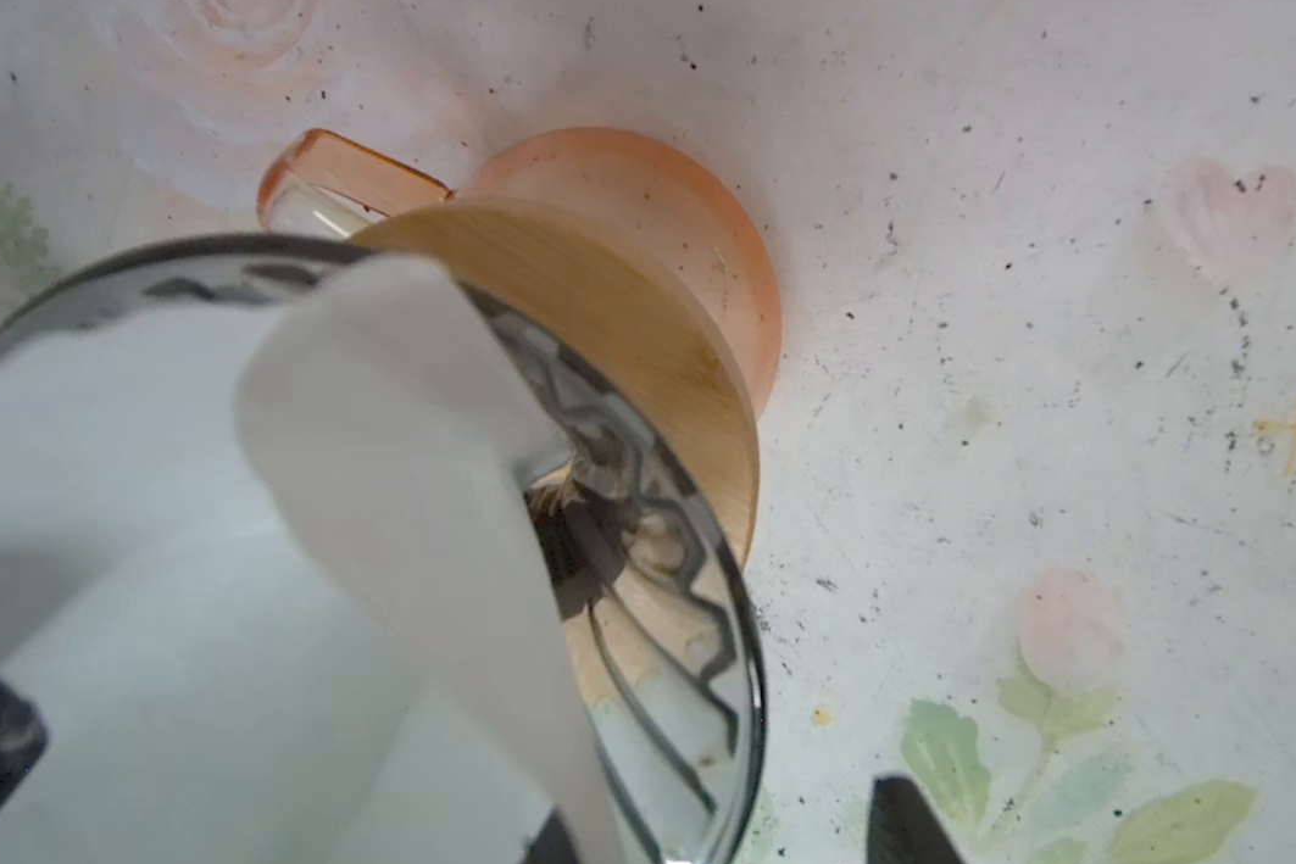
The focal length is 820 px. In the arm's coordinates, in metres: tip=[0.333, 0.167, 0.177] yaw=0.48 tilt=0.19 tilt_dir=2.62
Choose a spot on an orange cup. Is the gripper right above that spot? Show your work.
Orange cup: at (678, 201)
Spot straight below the gripper: (736, 764)
Offset right in the picture ≈ -0.030 m
Offset up in the picture ≈ 0.046 m
Picture right, in the arm's axes = (cos(yaw), sin(yaw)) = (cos(0.48), sin(0.48)) = (0.887, 0.462)
Picture up, in the arm's axes = (-sin(yaw), cos(yaw)) = (-0.462, 0.887)
Move = offset right · picture right + offset up · picture up = -0.030 · (0.887, 0.462) + 0.046 · (-0.462, 0.887) = (-0.048, 0.027) m
Target = tip + move = (0.333, 0.167) + (-0.048, 0.027) = (0.285, 0.194) m
Length of the move = √((-0.048)² + 0.027²) = 0.055 m
Lined up (within 0.02 m)? 0.055 ≥ 0.02, so no
